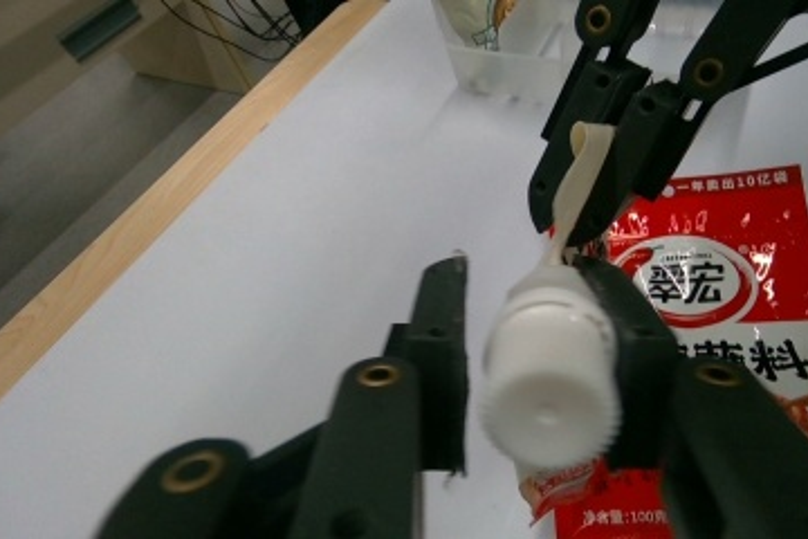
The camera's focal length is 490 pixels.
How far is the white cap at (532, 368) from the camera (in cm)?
7.2
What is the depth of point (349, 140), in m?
0.430
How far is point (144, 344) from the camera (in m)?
0.337
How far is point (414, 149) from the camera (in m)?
0.410
